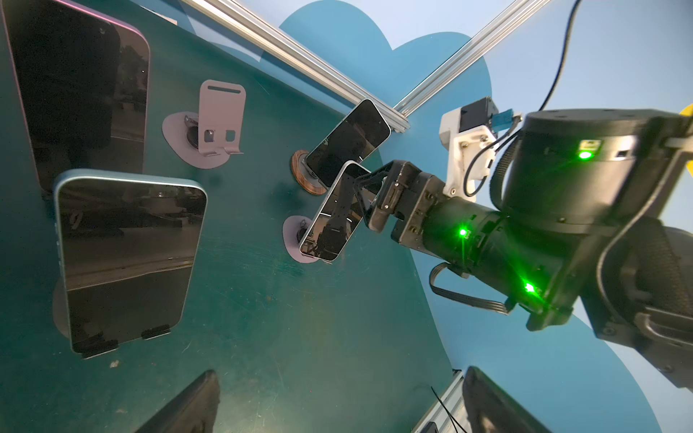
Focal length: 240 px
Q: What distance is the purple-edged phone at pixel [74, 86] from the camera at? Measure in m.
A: 0.175 m
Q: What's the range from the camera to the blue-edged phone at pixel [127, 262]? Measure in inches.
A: 6.3 in
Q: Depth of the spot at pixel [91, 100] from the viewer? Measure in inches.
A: 7.3 in
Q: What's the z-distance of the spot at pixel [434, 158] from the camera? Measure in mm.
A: 668 mm
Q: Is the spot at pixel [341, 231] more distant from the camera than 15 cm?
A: yep
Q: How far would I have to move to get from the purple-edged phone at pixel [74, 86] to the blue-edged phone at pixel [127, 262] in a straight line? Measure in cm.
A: 12.9 cm
